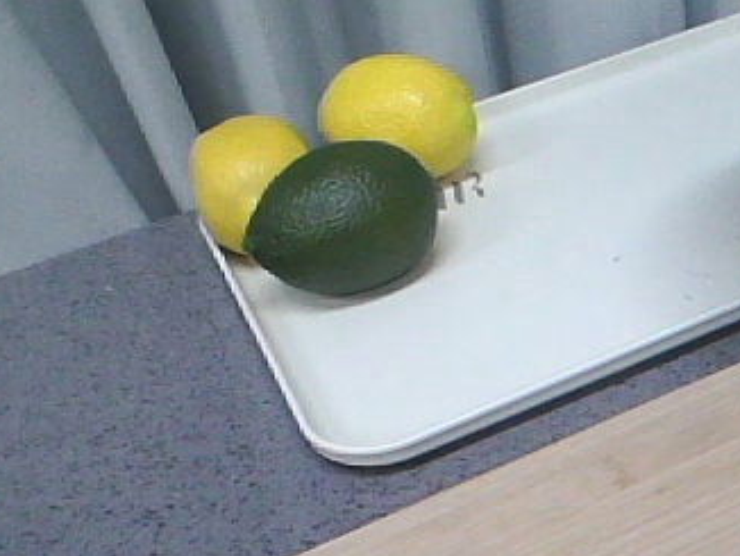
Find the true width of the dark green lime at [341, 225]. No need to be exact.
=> 0.08 metres
